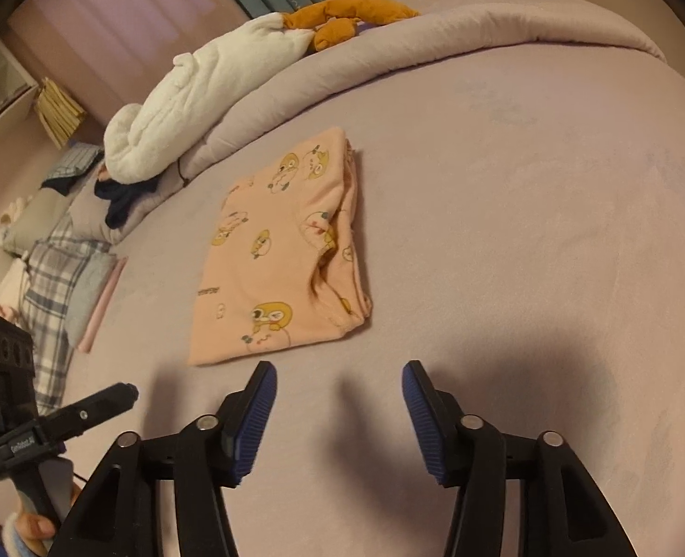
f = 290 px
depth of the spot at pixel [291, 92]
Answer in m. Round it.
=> 0.39m.
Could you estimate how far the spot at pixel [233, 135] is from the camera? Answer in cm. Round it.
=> 46cm.
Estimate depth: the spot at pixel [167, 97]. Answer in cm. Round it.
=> 39cm.
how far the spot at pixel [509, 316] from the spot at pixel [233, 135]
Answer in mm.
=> 525mm.
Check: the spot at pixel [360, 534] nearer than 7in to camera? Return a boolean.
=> True
